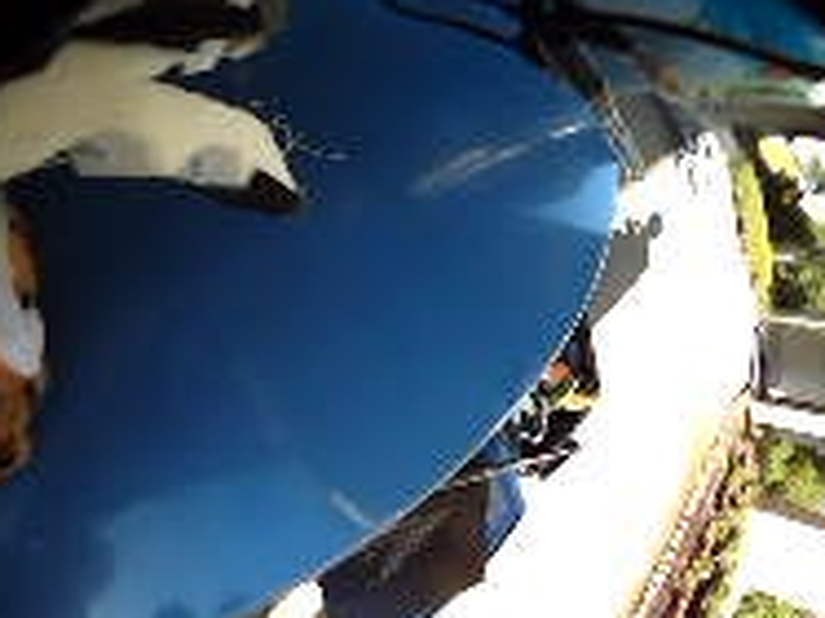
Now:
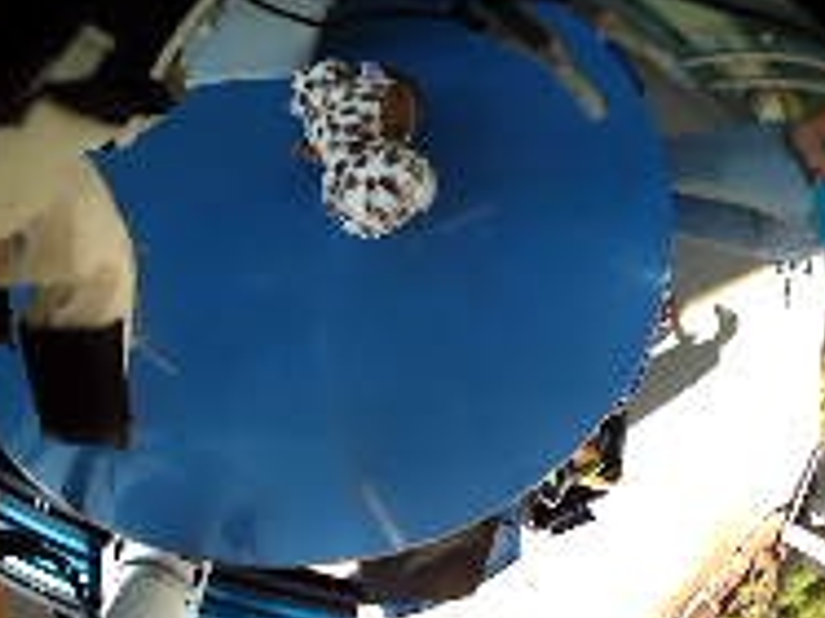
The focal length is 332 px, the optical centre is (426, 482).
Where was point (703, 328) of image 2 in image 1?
[626, 226]
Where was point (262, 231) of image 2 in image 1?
out of view
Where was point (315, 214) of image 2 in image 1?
out of view
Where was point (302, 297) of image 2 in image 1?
out of view
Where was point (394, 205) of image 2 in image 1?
out of view
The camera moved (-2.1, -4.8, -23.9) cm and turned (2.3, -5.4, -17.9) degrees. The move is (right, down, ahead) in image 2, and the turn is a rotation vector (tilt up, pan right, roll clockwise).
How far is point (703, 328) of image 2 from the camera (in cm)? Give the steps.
In image 1: (626, 226)
Lens distortion: too large to triangulate
Depth by eye ≈ 184.3 cm
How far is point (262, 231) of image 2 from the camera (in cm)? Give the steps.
In image 1: out of view, so can't triangulate
Depth by eye ≈ 22.7 cm
